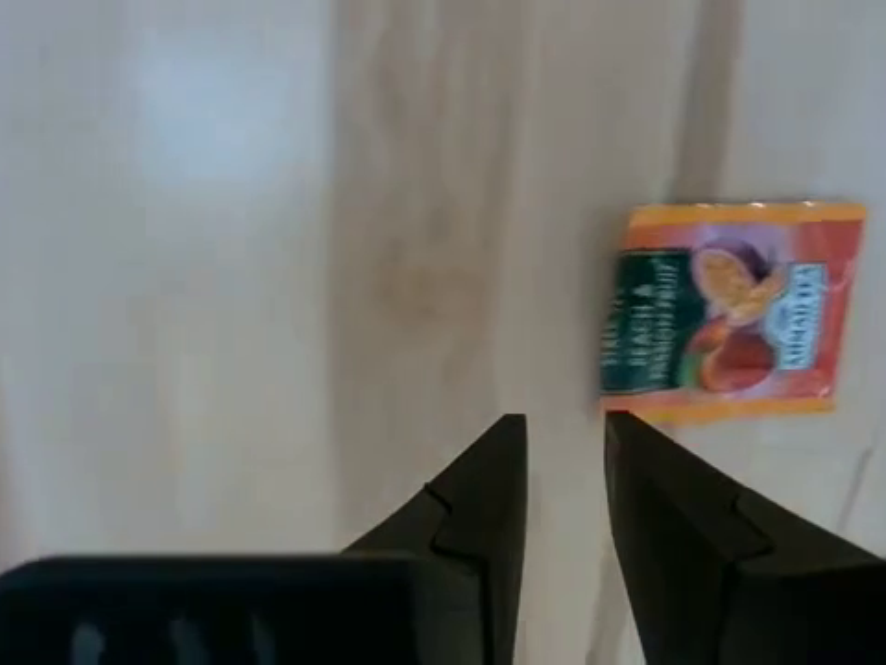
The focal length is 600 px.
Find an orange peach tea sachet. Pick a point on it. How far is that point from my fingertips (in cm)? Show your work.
Where the fingertips would meet: at (570, 443), depth ~ 11.0 cm
Orange peach tea sachet: at (722, 335), depth ~ 17.9 cm
Ahead = object depth - fingertip depth = 17.9 - 11.0 = 6.9 cm
Right of the fingertips ~ 5.2 cm
Down from the fingertips ~ -2.0 cm
Straight-line distance = sqrt(ahead**2 + right**2 + down**2) = sqrt(6.9**2 + 5.2**2 + (-2.0)**2) = 8.9 cm
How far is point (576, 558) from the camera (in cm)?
20.3
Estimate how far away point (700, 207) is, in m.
0.165
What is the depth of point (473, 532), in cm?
6.4
